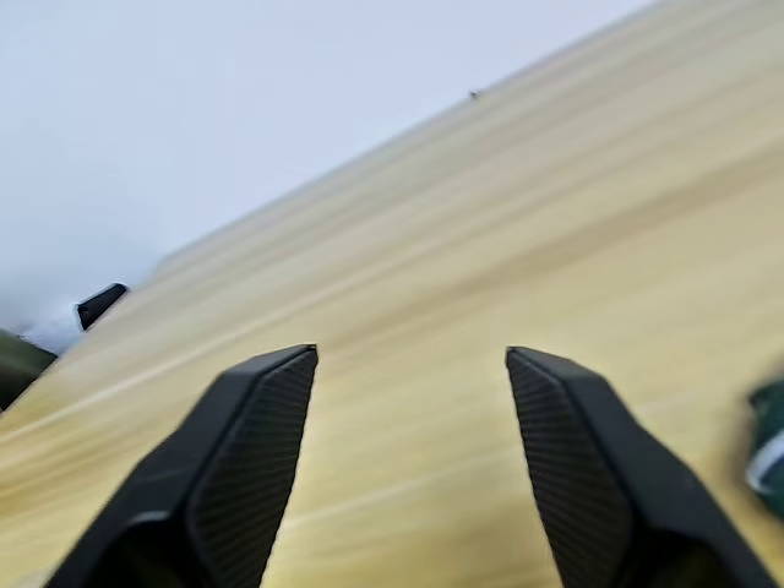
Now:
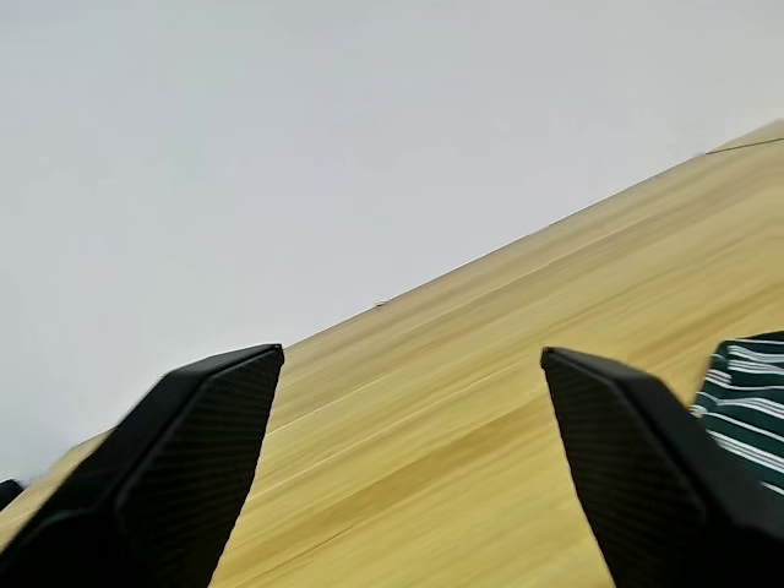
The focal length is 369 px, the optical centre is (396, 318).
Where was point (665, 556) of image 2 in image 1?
on the gripper
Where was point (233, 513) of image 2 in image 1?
on the gripper
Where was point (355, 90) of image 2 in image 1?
out of view
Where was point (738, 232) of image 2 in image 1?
out of view
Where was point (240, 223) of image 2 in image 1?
out of view
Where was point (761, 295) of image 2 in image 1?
out of view
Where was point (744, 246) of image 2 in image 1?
out of view
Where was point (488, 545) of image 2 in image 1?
[750, 336]
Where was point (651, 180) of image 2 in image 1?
out of view
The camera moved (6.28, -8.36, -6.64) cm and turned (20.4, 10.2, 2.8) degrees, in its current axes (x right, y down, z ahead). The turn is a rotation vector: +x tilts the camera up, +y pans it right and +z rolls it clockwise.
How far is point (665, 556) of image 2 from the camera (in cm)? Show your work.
In image 1: it moves with the camera, so can't triangulate
Depth by eye: about 5.3 cm
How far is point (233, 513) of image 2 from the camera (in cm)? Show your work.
In image 1: it moves with the camera, so can't triangulate
Depth by eye: about 7.5 cm
